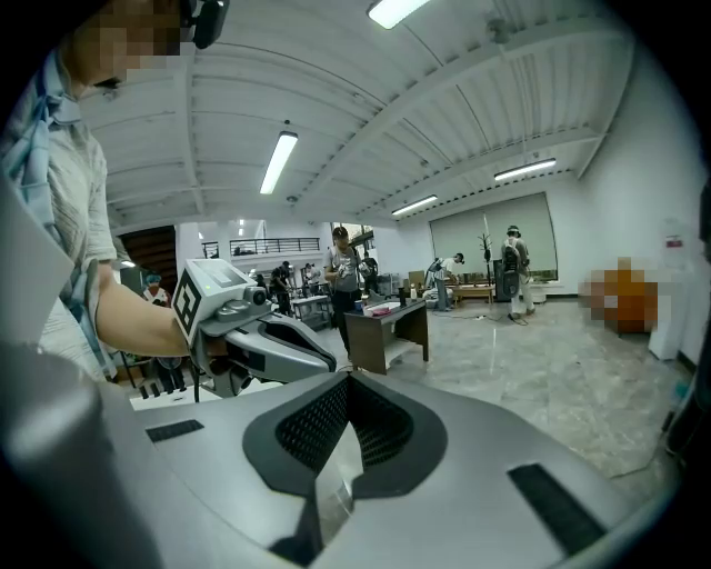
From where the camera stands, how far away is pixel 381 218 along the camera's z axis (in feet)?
15.648

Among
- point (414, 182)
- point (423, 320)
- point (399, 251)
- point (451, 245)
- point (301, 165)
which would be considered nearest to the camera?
point (423, 320)

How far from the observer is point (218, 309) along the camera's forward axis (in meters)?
0.143

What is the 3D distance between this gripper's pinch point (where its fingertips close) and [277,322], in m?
0.123

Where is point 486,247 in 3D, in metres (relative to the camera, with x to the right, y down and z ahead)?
(3.528, -1.087, 3.586)

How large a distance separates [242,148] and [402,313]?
2.741 meters

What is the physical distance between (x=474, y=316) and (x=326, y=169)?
3.886 m

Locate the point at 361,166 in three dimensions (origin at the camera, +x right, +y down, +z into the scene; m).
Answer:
(0.181, -2.076, 2.441)

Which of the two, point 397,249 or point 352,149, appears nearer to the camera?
point 352,149

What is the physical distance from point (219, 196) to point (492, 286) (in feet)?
20.540

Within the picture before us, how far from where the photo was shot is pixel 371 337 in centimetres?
140.3

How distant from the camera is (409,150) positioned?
209.7 cm

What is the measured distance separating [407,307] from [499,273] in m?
3.680

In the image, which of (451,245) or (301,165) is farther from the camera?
(451,245)

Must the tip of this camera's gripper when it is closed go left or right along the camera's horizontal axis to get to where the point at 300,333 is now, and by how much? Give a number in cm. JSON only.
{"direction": "left", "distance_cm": 5.5}

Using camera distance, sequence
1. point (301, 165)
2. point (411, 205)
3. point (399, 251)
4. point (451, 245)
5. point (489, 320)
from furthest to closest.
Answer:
point (399, 251) → point (451, 245) → point (411, 205) → point (489, 320) → point (301, 165)

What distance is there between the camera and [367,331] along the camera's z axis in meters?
1.438

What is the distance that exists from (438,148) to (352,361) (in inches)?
131.00

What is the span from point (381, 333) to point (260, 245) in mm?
4241

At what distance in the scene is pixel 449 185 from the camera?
322.2cm

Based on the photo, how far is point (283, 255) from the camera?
4.351 metres

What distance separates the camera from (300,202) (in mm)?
3164

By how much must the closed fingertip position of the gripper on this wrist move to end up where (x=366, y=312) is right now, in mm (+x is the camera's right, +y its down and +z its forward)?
(147, 169, 1416)

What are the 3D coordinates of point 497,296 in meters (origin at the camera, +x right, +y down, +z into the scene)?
(3.724, 0.186, 3.442)

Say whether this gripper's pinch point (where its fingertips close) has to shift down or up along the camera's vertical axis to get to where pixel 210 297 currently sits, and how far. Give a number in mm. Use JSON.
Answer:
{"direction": "up", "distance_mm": 45}

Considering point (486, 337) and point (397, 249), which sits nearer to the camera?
point (486, 337)

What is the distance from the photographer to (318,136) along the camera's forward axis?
5.422 ft
